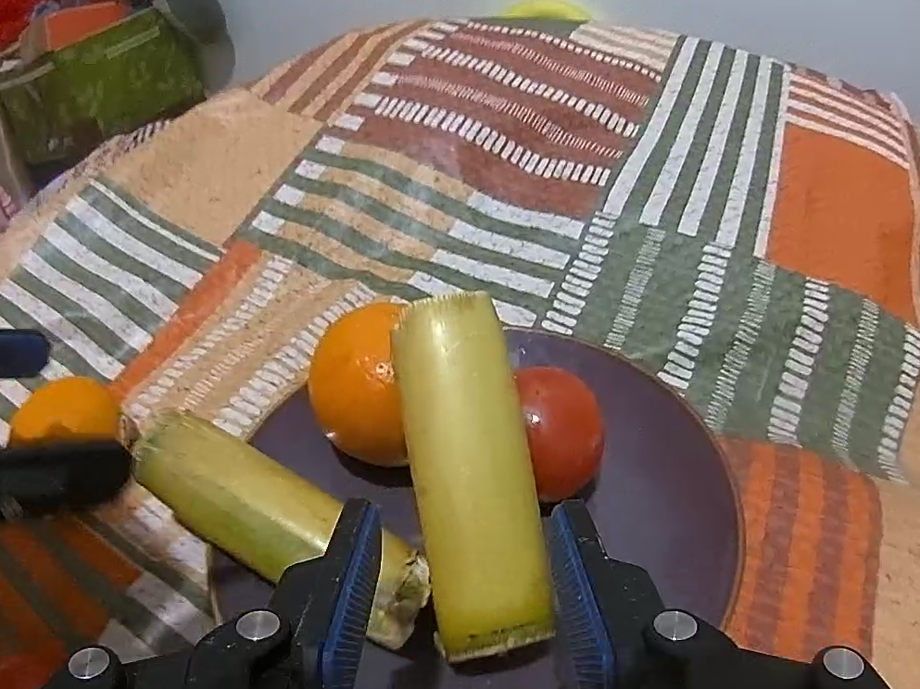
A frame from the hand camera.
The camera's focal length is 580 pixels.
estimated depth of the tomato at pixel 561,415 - 19.4 cm
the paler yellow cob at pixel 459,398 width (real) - 3.4 cm
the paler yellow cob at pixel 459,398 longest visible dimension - 10.6 cm
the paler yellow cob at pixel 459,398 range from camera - 16.7 cm
